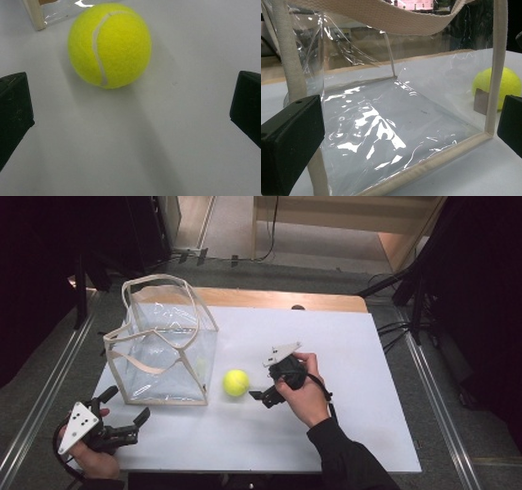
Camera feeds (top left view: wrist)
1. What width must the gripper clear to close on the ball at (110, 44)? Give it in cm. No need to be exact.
6
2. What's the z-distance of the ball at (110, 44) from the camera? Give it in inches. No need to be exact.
5
